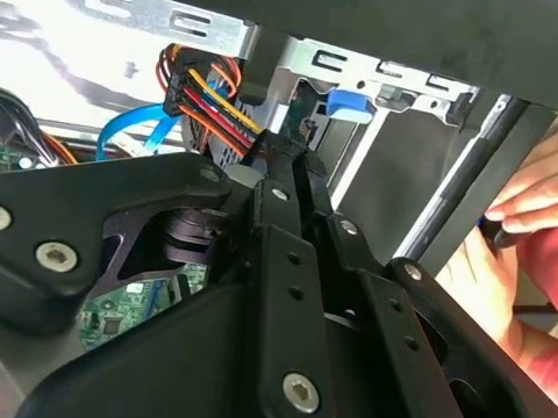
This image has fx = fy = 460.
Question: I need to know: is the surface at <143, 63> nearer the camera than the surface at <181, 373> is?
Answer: no

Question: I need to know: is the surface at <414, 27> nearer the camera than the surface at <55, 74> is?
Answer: yes

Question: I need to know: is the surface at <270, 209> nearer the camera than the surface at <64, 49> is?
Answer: yes

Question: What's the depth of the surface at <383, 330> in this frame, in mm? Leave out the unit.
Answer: 85

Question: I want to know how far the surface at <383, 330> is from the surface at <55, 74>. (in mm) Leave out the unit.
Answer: 281

